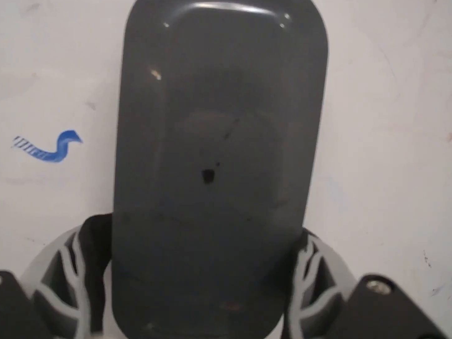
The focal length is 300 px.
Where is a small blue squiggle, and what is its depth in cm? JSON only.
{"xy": [51, 150], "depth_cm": 10.2}
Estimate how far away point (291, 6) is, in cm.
8.1
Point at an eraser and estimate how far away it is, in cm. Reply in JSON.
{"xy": [217, 153], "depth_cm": 9.2}
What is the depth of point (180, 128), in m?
0.090
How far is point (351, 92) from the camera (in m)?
0.110
